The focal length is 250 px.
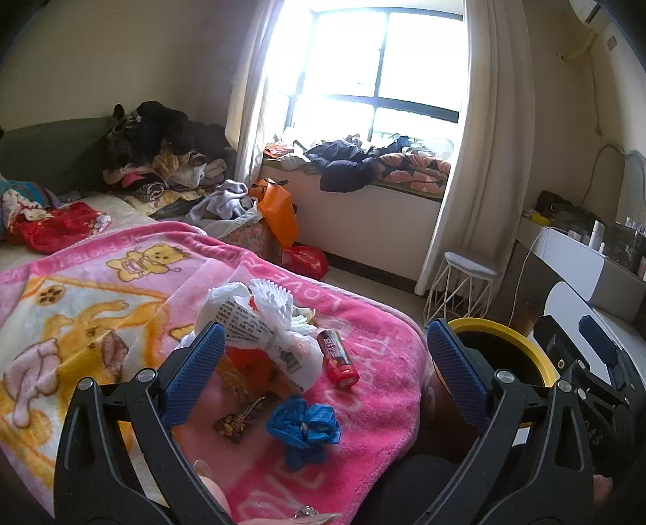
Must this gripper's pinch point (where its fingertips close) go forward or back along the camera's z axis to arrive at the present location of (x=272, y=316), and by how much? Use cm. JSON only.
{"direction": "forward", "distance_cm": 13.7}

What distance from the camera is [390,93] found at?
6.225 feet

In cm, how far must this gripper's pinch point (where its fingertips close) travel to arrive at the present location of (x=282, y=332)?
14.9

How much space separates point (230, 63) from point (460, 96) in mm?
2213

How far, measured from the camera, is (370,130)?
2.086 meters

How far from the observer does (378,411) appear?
0.852ft

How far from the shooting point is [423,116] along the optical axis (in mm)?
1846

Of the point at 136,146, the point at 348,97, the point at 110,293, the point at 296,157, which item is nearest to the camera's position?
the point at 110,293

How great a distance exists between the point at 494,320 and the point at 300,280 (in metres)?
1.433

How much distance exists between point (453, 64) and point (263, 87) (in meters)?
1.733

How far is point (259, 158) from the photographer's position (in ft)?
6.019

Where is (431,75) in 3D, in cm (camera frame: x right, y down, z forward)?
(99.0, -166.9, 166.8)

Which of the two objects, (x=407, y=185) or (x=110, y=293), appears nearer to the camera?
(x=110, y=293)

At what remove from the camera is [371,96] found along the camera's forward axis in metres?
1.972

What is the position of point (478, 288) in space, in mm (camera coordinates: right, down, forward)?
(836, 170, 1151)

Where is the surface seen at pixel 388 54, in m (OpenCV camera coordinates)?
(0.632, -1.967, 1.752)

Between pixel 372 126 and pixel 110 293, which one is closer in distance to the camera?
pixel 110 293

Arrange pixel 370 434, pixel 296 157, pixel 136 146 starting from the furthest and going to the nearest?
1. pixel 296 157
2. pixel 136 146
3. pixel 370 434

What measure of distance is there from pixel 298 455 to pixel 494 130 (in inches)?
62.17

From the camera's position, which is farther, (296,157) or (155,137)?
(296,157)

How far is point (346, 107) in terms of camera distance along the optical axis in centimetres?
210.9

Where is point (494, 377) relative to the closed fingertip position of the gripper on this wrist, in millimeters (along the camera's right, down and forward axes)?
(59, 6, -68)

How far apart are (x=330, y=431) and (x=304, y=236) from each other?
1.707 meters

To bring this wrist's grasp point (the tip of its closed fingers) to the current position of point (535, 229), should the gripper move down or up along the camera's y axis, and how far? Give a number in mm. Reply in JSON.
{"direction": "up", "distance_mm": 169}

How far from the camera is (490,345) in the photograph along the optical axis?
1.372 ft

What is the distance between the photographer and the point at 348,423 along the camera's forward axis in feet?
0.783

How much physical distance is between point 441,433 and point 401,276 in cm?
139.5
